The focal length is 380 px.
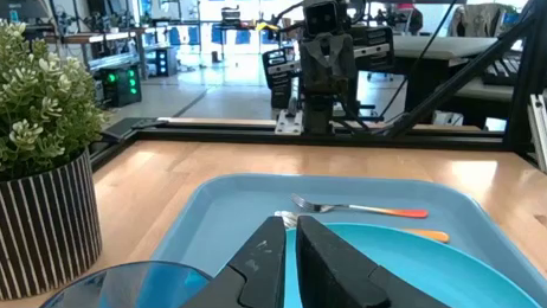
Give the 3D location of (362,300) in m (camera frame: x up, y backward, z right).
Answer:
(-0.023, -0.061, 0.014)

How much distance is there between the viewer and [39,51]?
0.314m

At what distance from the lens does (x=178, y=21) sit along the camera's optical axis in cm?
480.2

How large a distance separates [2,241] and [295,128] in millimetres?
554

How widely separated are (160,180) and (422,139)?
487 millimetres

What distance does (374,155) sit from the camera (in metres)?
0.696

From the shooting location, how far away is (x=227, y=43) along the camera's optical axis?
491.8cm

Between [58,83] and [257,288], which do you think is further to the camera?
[58,83]

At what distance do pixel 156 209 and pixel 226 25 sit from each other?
4.677 metres

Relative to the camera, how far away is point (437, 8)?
1440 mm

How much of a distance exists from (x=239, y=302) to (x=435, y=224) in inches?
18.01

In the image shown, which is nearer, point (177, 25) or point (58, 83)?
point (58, 83)

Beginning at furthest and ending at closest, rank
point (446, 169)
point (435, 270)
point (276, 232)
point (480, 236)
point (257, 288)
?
1. point (446, 169)
2. point (480, 236)
3. point (435, 270)
4. point (276, 232)
5. point (257, 288)

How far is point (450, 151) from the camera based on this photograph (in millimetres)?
726

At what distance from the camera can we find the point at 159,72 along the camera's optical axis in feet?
16.739

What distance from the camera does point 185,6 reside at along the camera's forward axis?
4.805m

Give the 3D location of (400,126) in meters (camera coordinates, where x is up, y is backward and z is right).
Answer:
(0.051, -0.730, 0.237)

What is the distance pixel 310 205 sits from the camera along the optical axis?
0.501m

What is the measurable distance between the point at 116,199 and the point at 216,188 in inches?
5.52

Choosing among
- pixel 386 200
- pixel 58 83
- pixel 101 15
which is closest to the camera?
pixel 58 83

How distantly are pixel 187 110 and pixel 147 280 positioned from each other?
12.749ft

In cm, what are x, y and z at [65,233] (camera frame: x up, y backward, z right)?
(-7.3, -33.9, -19.1)
